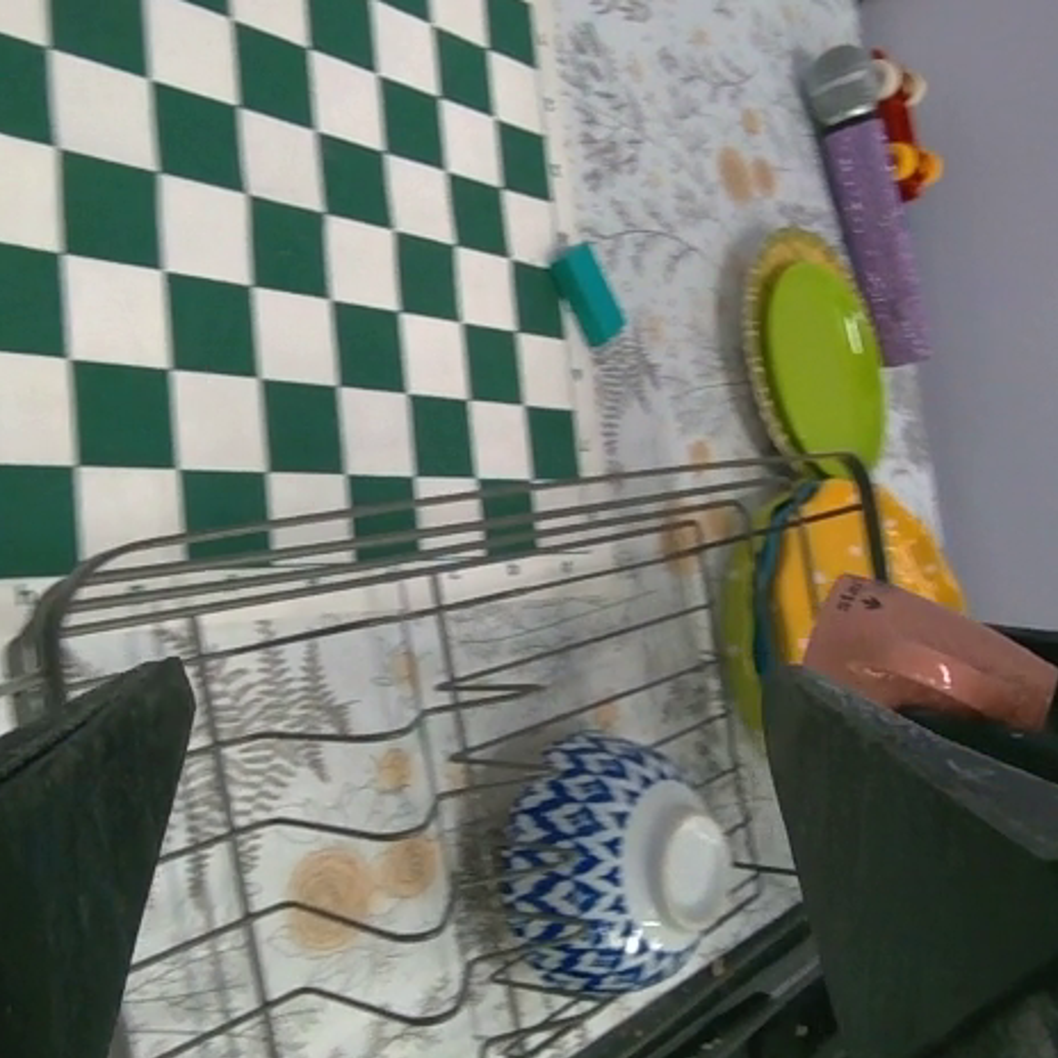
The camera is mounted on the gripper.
The blue-and-white patterned bowl at (616,849) — how wide is it in reality? Use a full sentence.
=> The real width of the blue-and-white patterned bowl at (616,849) is roughly 3.7in.
From the camera's point of view, is the small teal block at (575,267) or the blue-and-white patterned bowl at (616,849) farther away? Use a full sentence.
=> Between the blue-and-white patterned bowl at (616,849) and the small teal block at (575,267), the more distant from the lens is the small teal block.
